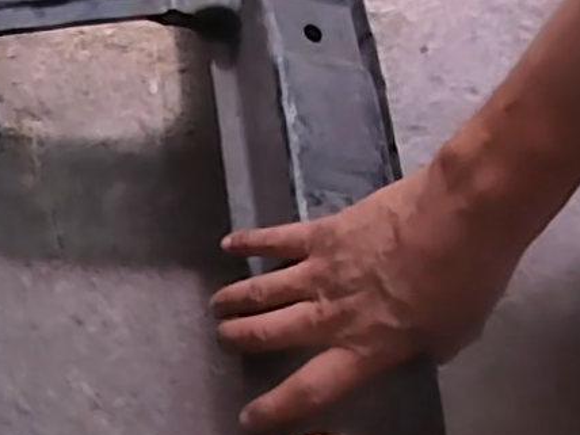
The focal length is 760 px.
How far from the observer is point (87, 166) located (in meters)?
0.563

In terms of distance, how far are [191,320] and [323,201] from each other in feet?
0.502

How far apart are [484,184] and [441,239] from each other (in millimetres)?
32

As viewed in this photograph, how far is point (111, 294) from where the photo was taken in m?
0.533

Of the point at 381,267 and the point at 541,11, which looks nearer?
the point at 381,267

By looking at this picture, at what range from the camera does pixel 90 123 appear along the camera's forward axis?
1.891 feet

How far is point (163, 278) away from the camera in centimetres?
54.4

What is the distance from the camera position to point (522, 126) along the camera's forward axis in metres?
0.351

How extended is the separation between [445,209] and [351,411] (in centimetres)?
12.2

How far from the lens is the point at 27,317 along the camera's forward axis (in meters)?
0.519

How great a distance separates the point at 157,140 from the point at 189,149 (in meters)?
0.025

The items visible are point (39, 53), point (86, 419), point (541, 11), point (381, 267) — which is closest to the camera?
point (381, 267)

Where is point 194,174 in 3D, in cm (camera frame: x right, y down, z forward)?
(-7.2, -3.2, 57.2)

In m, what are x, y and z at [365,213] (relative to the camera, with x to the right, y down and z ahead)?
(0.038, -0.002, 0.404)

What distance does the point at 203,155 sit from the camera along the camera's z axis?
581 millimetres

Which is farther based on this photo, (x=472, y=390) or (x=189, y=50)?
(x=189, y=50)

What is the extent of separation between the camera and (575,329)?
1.863 feet

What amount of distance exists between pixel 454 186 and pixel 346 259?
0.211ft

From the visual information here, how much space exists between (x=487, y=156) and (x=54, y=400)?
1.070 ft

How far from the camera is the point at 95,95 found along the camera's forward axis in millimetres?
584

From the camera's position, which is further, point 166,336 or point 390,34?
point 390,34

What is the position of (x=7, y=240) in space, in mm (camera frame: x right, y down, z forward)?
(-203, 16, 531)

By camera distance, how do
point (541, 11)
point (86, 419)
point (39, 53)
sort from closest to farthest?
point (86, 419)
point (39, 53)
point (541, 11)
